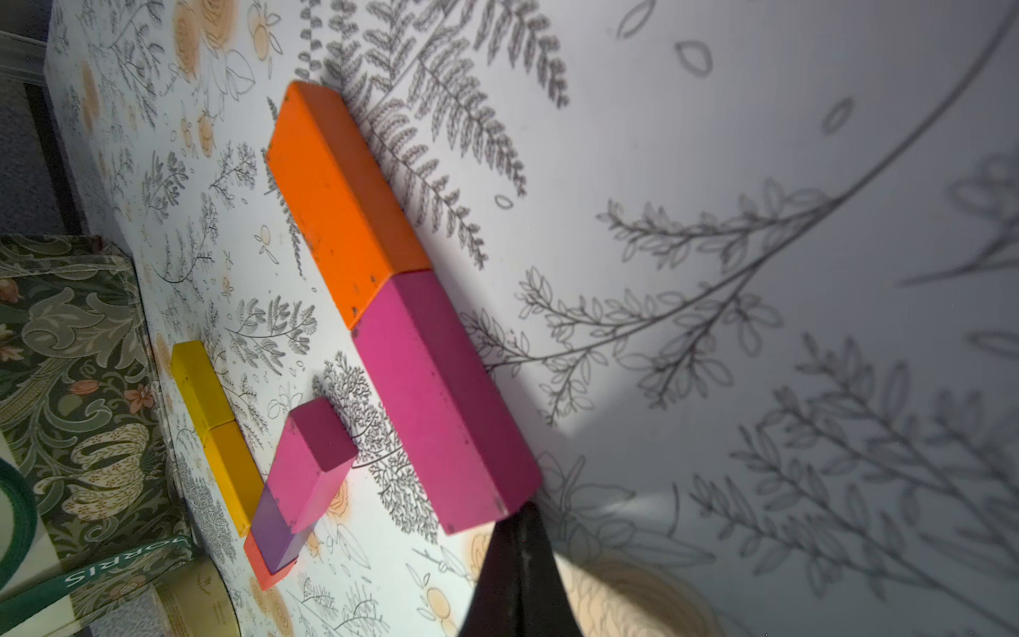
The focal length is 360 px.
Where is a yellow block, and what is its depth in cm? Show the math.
Location: (239, 479)
Endpoints: (218, 487), (257, 470)
Apparent size = √((257 - 218)² + (487 - 470)²) = 43 px
True size ≈ 2.6 cm
Depth = focal length × true size / apparent size = 360 × 2.6 / 43 = 21.8 cm
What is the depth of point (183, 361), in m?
0.226
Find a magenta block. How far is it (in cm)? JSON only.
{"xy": [461, 439], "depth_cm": 8.3}
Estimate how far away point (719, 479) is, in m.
0.066
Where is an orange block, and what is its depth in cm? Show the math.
Location: (345, 206)
Endpoints: (286, 93), (383, 284)
Apparent size = √((383 - 286)² + (284 - 93)²) = 214 px
True size ≈ 5.8 cm
Depth = focal length × true size / apparent size = 360 × 5.8 / 214 = 9.8 cm
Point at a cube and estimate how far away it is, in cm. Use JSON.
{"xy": [277, 542], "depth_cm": 17.8}
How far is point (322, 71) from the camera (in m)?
0.112
